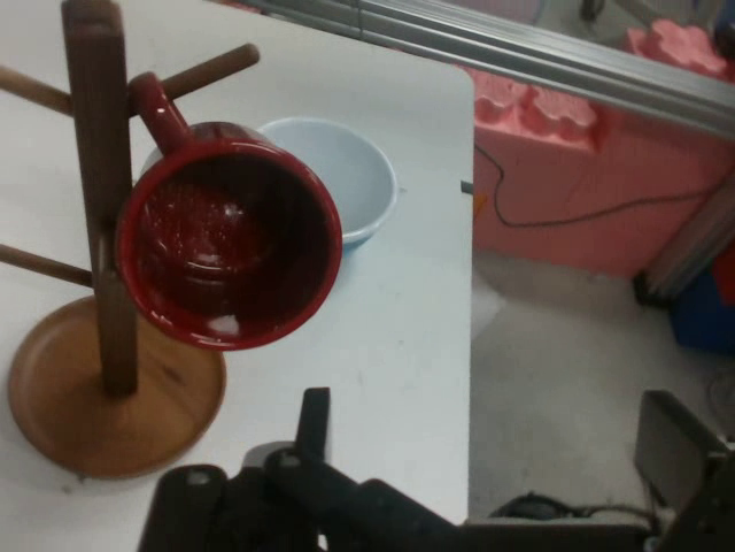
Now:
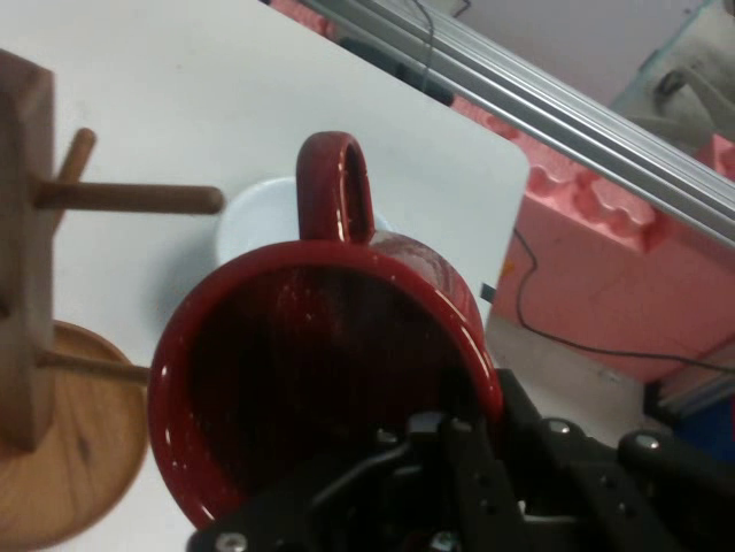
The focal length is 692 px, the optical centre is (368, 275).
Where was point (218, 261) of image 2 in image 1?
hidden
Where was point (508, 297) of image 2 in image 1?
[487, 229]
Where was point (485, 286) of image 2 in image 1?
[463, 183]
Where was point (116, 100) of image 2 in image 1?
hidden
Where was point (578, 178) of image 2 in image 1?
[520, 101]
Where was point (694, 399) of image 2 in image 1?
[678, 276]
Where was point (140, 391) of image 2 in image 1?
hidden
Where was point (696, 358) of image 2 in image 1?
[669, 238]
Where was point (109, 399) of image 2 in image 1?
hidden
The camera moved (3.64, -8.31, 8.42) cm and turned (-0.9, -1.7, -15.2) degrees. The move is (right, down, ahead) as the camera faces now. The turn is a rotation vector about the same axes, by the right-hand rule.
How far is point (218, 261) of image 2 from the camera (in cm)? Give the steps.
Match in image 1: hidden, so can't triangulate
Depth ≈ 48.7 cm
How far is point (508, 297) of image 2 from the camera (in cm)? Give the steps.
Match in image 1: (487, 229)
Lens distortion: small
With the camera's turn undone = (487, 229) rotated by (0.9, 1.7, 15.2) degrees = (518, 254)
Disparity in y = 254 - 297 = -43 px
Pixels from centre = 254 - 275 = -21 px
Depth = (focal length × move down - pixels from centre × move ahead) / disparity = (692 × (-8.31) - (-21) × 8.42) / (-43) = (-5750.52 - (-176.82)) / (-43) = -5573.7 / (-43) = 129.6 cm
